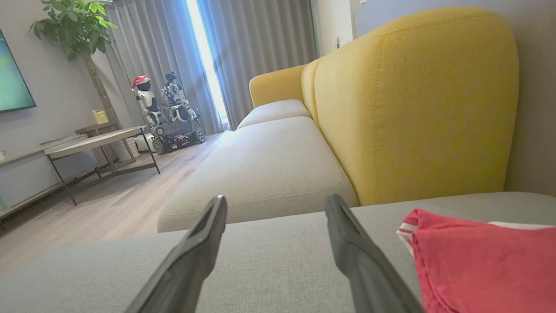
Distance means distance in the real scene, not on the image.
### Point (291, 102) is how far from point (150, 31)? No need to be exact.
8 feet

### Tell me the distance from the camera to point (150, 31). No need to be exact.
11 feet

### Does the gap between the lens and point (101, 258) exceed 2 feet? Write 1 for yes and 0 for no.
0

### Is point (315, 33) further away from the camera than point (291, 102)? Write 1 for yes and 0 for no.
1

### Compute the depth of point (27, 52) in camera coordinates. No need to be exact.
8 feet

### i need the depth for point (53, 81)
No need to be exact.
8 feet

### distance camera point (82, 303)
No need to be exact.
1 foot

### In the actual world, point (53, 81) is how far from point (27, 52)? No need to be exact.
1 foot

